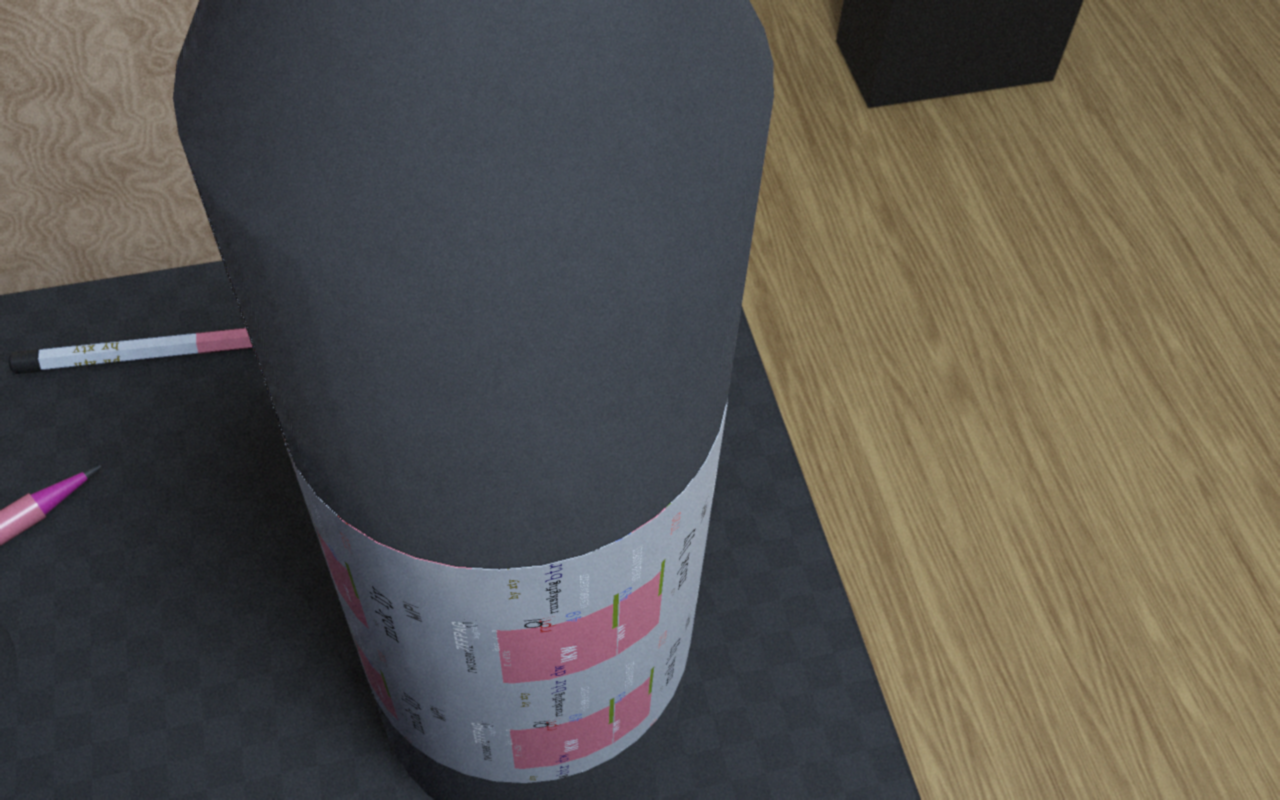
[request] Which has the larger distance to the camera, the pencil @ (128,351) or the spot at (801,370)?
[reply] spot at (801,370)
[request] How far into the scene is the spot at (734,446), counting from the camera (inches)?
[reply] 17.1
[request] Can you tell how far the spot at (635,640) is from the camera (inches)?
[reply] 11.1
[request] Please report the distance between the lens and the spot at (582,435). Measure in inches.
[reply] 8.0
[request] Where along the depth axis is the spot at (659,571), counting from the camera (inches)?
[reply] 10.4
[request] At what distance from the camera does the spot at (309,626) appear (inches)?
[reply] 15.5
